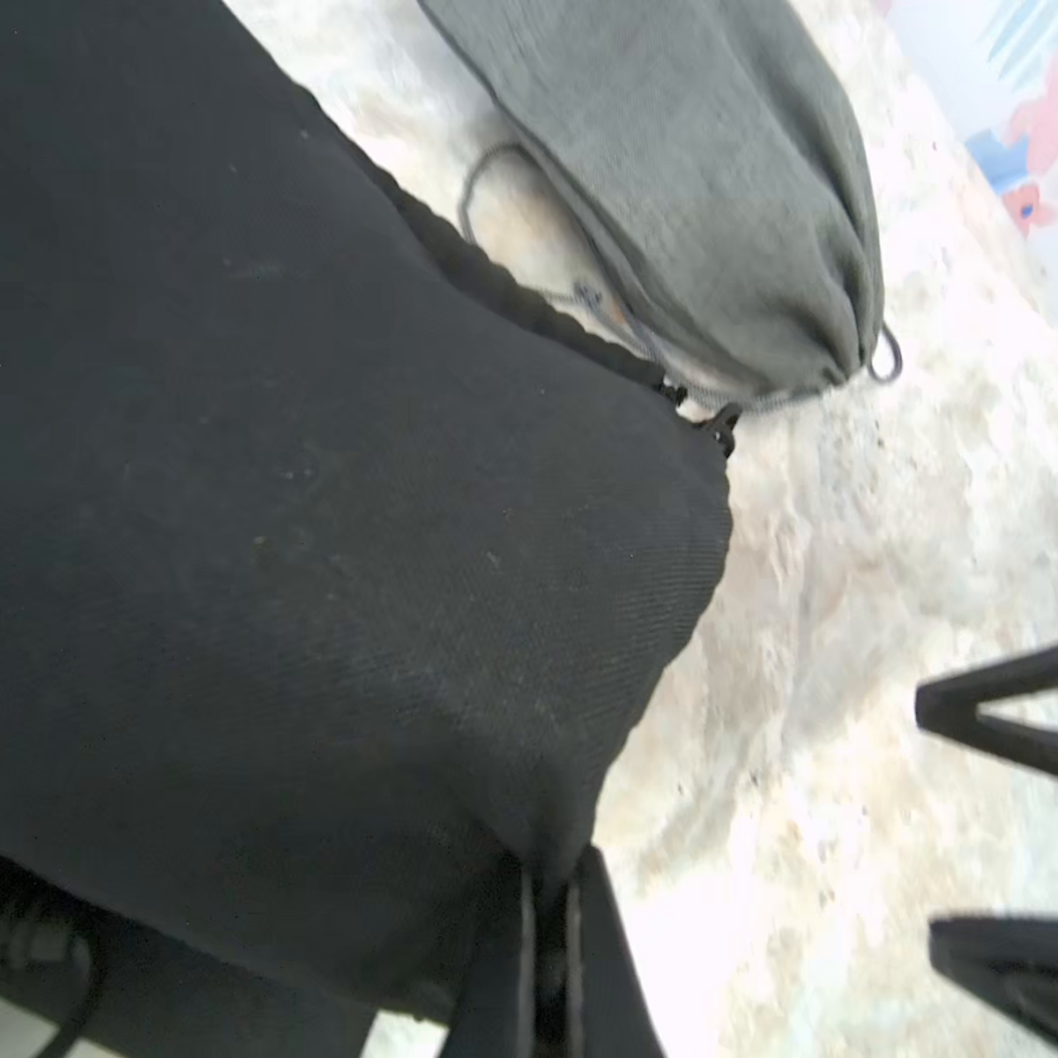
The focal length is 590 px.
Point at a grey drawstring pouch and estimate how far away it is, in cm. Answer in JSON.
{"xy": [702, 183], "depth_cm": 22.8}
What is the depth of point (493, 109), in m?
0.27
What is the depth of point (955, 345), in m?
0.36
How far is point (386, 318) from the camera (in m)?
0.14
